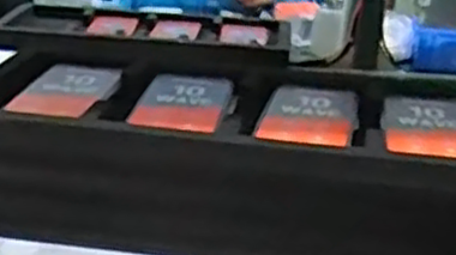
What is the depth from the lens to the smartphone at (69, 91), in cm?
76.7
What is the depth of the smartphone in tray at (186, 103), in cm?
75.1
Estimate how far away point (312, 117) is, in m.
0.721
